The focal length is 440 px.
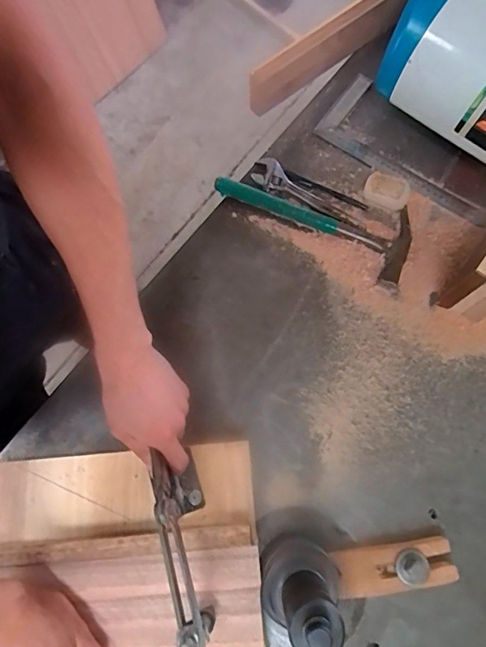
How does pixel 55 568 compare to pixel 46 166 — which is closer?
pixel 46 166

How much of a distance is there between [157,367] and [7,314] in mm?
179

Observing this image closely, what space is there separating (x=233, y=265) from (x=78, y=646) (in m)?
0.476

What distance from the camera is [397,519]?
1.753ft

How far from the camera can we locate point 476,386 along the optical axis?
1.895ft

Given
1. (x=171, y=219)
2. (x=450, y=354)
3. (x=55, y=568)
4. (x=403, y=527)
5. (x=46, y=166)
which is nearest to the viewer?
(x=46, y=166)

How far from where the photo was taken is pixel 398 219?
64.7 cm

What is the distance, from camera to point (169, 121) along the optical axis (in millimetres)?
1796

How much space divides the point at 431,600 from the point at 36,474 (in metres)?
0.488

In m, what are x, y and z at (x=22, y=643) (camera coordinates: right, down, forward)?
(-0.204, 0.297, 0.404)

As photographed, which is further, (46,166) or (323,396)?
(323,396)

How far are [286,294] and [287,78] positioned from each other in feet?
1.170

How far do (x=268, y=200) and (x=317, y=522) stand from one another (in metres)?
0.445

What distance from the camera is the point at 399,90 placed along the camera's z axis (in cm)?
62.7

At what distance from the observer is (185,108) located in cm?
181.9

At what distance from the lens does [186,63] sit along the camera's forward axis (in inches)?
74.56

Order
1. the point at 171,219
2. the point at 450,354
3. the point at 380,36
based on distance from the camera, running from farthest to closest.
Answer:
1. the point at 171,219
2. the point at 380,36
3. the point at 450,354

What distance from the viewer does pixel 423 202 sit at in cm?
65.5

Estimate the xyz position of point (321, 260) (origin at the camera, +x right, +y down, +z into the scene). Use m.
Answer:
(0.114, -0.092, 0.636)

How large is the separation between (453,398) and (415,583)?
0.227m

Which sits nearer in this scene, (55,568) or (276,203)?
(55,568)

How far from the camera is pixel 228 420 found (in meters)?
0.564

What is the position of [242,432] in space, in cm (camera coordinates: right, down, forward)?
(-0.1, 14.0, 55.9)
